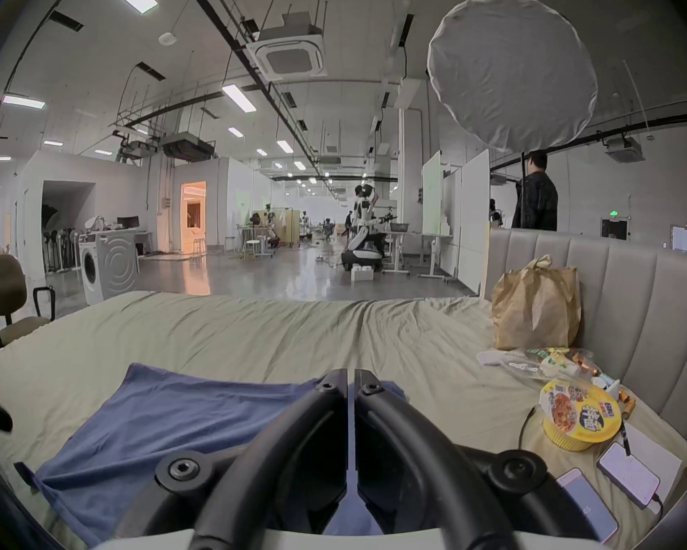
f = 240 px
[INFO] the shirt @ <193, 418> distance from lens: 32 centimeters
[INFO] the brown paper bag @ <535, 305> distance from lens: 50 centimeters
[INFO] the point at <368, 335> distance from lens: 71 centimeters
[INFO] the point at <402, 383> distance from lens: 47 centimeters
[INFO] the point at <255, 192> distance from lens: 712 centimeters
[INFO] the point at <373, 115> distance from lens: 594 centimeters
